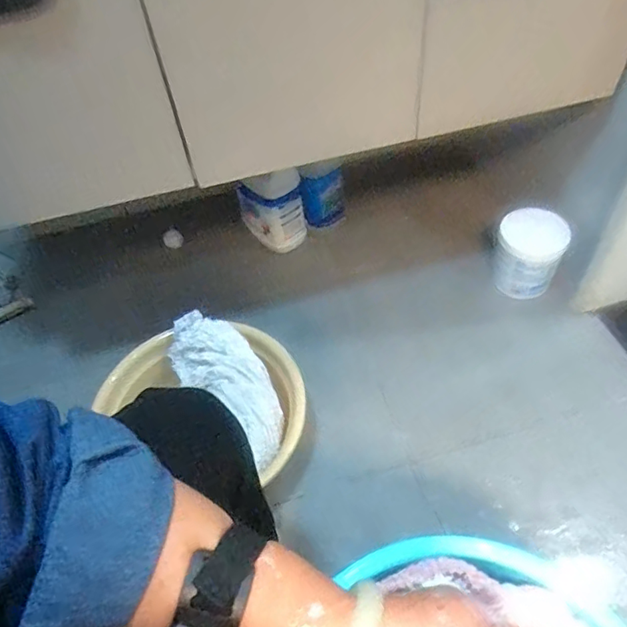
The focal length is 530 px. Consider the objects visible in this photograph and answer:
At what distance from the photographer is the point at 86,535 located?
0.274 m

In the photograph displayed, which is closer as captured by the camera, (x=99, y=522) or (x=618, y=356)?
(x=99, y=522)

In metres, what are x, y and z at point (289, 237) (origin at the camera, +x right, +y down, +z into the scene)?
(-0.048, -0.150, 1.051)

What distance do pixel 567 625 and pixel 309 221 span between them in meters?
0.780

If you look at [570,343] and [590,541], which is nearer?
[590,541]

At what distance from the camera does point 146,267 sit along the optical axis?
3.675 feet

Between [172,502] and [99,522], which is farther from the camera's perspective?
[172,502]

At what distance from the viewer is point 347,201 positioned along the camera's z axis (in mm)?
1034

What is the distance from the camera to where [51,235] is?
1016 millimetres

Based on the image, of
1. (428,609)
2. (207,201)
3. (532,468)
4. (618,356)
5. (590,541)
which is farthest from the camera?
(207,201)

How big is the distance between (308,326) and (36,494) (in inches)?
27.42

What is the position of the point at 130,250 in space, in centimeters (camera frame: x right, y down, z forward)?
(-37.8, -13.0, 110.3)

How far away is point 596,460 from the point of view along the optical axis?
0.803 meters

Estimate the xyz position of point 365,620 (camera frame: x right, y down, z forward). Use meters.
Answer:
(0.028, 0.168, 0.292)

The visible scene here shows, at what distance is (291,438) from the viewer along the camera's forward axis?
735mm

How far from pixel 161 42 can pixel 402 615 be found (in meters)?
0.528

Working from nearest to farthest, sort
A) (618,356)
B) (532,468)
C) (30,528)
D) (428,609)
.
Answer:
(30,528) < (428,609) < (532,468) < (618,356)

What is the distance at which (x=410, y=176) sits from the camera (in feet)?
3.361

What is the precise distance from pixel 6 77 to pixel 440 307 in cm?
71.1

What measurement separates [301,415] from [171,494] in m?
0.450

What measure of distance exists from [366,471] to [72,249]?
0.718m

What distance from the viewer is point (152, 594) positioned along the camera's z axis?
28.3 cm

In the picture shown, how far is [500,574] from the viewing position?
44.8 centimetres
